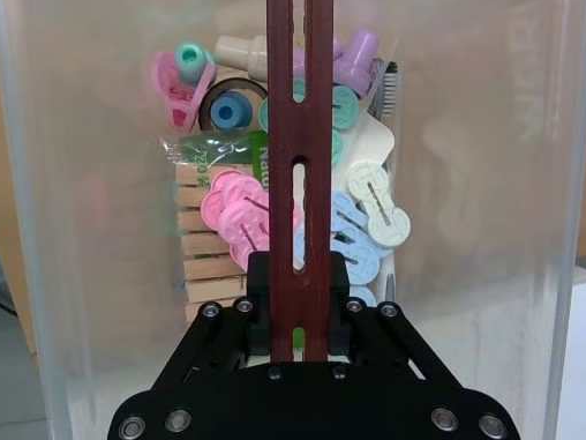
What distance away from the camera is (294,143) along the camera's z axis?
0.14 meters

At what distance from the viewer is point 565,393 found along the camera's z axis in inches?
17.50

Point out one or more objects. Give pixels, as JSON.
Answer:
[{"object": "bar", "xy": [302, 114]}]

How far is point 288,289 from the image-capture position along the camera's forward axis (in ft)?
0.49

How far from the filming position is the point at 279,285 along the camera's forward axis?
0.15 metres

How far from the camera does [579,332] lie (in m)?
0.43

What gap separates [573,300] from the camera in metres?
0.43

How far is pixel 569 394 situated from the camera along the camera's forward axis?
0.45m

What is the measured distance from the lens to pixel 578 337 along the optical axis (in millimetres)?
435
